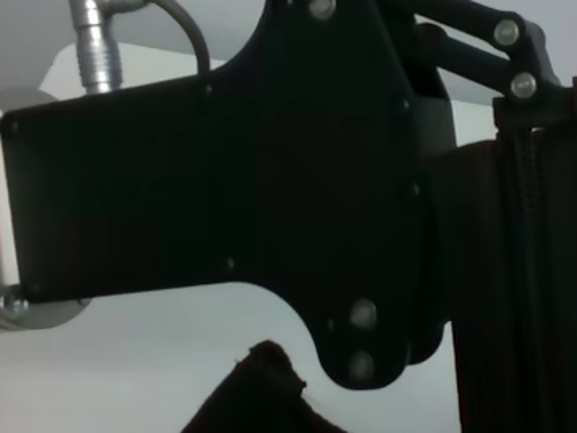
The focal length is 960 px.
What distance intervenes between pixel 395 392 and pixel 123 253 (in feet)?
0.80

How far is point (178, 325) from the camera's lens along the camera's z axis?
1.440 ft

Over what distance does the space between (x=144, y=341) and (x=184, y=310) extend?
25mm

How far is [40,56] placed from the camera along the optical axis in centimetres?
68.9

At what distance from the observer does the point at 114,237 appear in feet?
0.67

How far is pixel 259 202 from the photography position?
7.44 inches

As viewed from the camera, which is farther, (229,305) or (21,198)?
(229,305)

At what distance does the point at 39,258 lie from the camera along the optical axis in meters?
0.21

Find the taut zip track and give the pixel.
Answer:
(539, 321)

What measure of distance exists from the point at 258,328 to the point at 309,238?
0.26m

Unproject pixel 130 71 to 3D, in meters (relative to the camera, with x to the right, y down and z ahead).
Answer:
(-0.095, -0.088, 0.594)

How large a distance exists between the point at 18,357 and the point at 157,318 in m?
0.06

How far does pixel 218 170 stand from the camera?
0.19 m

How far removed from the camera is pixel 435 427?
41.1 centimetres

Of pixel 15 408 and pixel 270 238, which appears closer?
pixel 270 238

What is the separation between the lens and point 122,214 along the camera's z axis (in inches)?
8.02

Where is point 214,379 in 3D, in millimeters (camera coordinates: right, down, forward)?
(-31, 69, 417)
